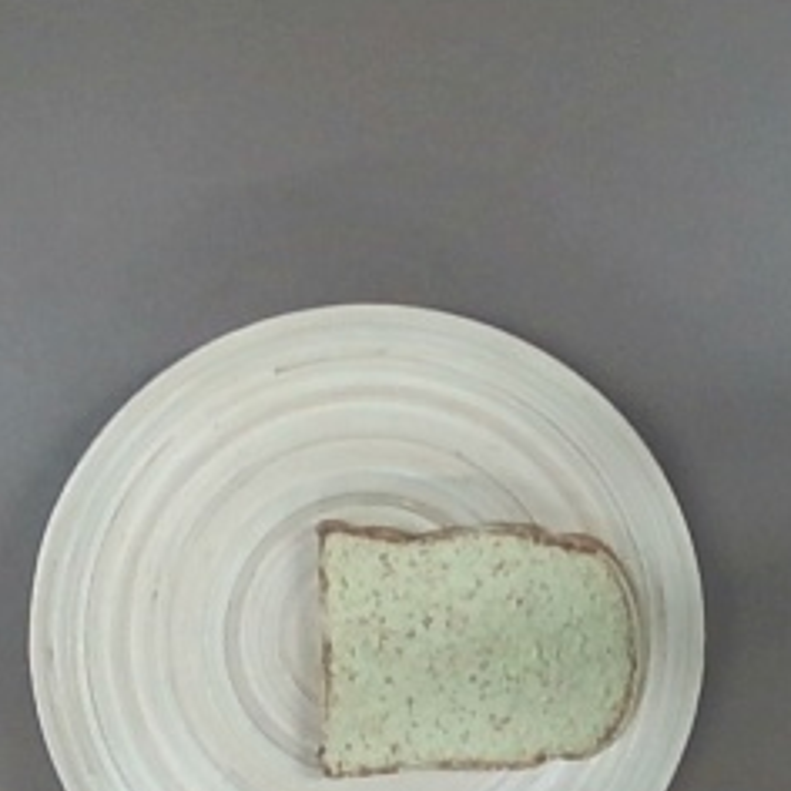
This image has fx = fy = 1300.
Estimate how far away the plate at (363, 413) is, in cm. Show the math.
Real size ≈ 29.6 cm
Edges: (31, 638), (702, 638)
Size in the image = 702 - 31 = 671 px
Distance from the camera = focal length · real size / size in the image = 1300 · 29.6 / 671 = 57.3 cm
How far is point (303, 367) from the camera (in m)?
0.566
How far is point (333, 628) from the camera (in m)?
0.583
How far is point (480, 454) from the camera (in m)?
0.582
